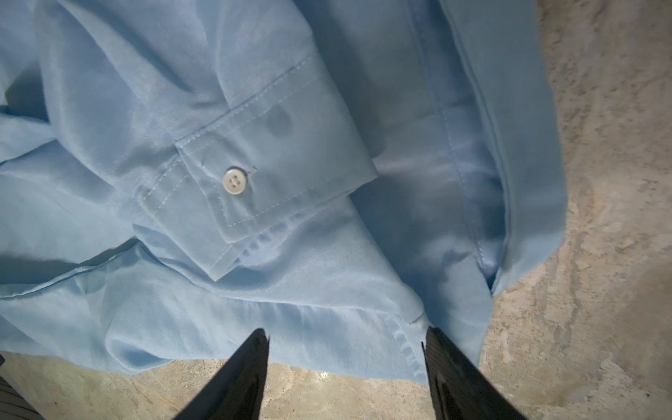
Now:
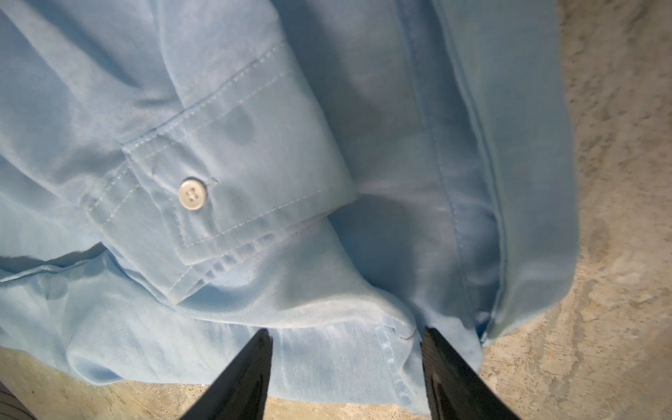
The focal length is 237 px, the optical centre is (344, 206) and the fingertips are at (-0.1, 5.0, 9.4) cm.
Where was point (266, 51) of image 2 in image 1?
[302, 60]
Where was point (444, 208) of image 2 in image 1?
[453, 178]
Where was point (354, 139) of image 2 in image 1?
[373, 125]
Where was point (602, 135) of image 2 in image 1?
[580, 107]
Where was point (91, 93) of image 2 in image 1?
[154, 98]
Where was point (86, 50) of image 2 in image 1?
[153, 63]
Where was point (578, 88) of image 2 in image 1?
[558, 70]
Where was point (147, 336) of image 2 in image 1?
[183, 317]
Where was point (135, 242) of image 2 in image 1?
[182, 225]
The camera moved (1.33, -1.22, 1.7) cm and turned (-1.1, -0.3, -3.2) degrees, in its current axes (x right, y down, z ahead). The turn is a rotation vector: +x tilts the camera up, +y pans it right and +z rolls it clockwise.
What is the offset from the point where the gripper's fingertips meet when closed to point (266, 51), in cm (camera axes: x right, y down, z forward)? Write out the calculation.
Match in image 1: (302, 60)
Lens distortion: small
With the camera's turn undone = (302, 60) rotated by (1.1, 0.3, 3.2) degrees = (311, 52)
Disparity in x = 311 − 266 = 45 px
Pixels from centre = 311 − 344 = -33 px
Depth = (focal length × move right − pixels from centre × move ahead) ÷ disparity = (237 × 1.33 − (-33) × 1.7) ÷ 45 = (315.21 − (-56.1)) ÷ 45 = 371.31 ÷ 45 = 8.3 cm
Right of the camera ≈ -2.7 cm
Down from the camera ≈ -5.1 cm
From the fingertips = (right, down, depth) − fingertips = (-2.7, -5.1, 8.3) − (-0.1, 5.0, 9.4) = (-2.6, -10.1, -1.1) cm
Is that point where the fingertips would close? no
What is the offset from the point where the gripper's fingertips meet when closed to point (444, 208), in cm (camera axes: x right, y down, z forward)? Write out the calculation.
Match in image 1: (453, 178)
Lens distortion: small
With the camera's turn undone = (453, 178) rotated by (1.1, 0.3, 3.2) degrees = (456, 180)
Disparity in y = 180 − 208 = -28 px
Pixels from centre = 180 − 206 = -26 px
Depth = (focal length × move down − pixels from centre × move ahead) ÷ disparity = (237 × (-1.22) − (-26) × 1.7) ÷ (-28) = (-289.14 − (-44.2)) ÷ (-28) = -244.94 ÷ (-28) = 8.7 cm
Right of the camera = (x − centre x) × depth ÷ focal length = (444 − 344) × 8.7 ÷ 237 = 3.7 cm
Down from the camera = (y − centre y) × depth ÷ focal length = (208 − 206) × 8.7 ÷ 237 = 0.1 cm
From the fingertips = (right, down, depth) − fingertips = (3.7, 0.1, 8.7) − (-0.1, 5.0, 9.4) = (3.8, -4.9, -0.7) cm
Is that point where the fingertips would close? no
